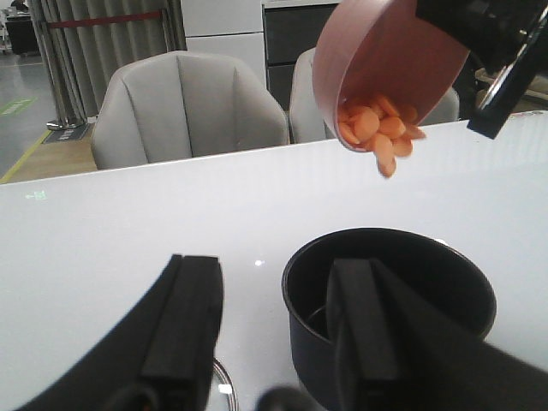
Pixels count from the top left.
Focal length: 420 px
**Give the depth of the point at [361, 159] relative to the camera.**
Close to 81.9 cm.

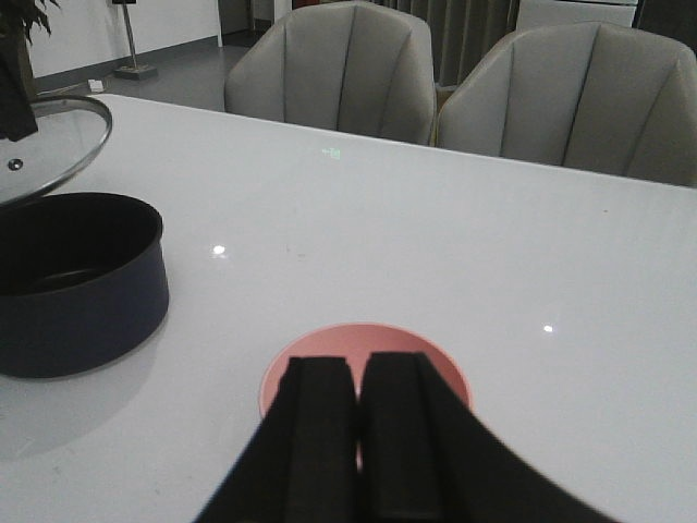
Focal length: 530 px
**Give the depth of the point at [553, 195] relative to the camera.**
Close to 74.0 cm.

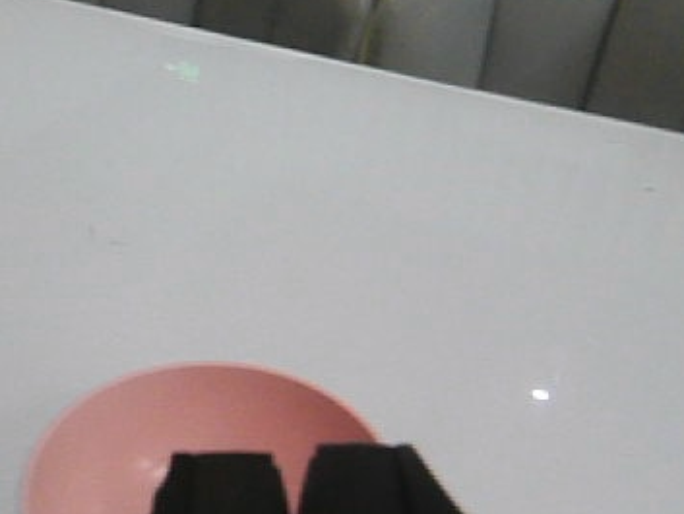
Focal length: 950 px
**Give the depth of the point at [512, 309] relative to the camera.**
Close to 57.5 cm.

